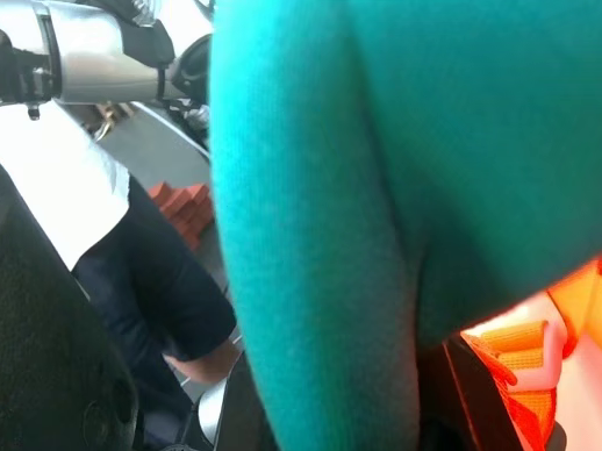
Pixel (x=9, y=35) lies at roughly 27 centimeters from the camera.
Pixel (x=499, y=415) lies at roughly 6 centimeters from the camera.
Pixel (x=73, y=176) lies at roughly 68 centimeters from the camera.
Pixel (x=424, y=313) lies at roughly 6 centimeters from the camera.
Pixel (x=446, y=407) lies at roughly 6 centimeters from the camera.
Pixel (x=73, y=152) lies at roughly 69 centimeters from the camera.
